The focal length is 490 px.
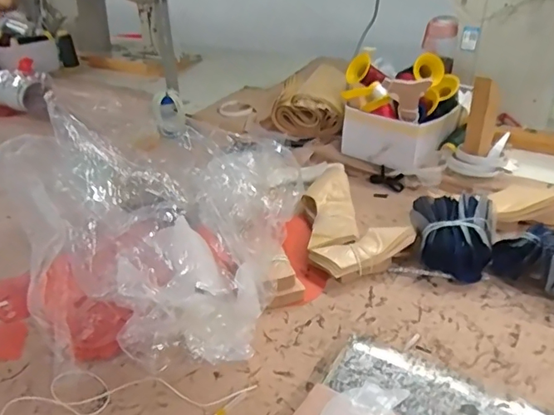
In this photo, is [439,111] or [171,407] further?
[439,111]

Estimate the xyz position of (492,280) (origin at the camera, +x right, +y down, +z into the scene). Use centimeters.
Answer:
(28.7, 9.8, 65.6)

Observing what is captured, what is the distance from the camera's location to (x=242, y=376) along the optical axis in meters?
0.548

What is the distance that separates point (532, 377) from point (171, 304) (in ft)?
1.299

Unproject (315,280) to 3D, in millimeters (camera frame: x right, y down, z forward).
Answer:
(54, 102, 690)

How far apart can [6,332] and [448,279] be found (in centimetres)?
57.9

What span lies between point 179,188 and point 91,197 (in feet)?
0.346

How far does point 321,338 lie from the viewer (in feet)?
1.946

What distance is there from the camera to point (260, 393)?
526 mm

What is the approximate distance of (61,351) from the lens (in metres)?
0.560

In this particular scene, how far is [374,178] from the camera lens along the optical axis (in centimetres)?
89.2

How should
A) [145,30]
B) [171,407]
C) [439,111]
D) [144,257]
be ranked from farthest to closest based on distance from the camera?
[145,30] → [439,111] → [144,257] → [171,407]

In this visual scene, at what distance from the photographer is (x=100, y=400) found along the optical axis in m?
0.528

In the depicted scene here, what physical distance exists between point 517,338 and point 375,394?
20.3cm

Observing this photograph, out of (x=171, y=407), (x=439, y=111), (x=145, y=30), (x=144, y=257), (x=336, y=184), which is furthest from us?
(x=145, y=30)

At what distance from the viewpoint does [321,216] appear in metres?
0.727

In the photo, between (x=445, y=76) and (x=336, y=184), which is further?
(x=445, y=76)

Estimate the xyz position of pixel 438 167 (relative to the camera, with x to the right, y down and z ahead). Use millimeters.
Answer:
(284, -71, 864)

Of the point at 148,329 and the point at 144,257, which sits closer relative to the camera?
the point at 148,329

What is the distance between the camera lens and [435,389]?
50.3cm

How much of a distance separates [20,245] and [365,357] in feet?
1.770

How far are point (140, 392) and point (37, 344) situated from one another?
159 mm

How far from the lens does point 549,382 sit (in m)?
0.525
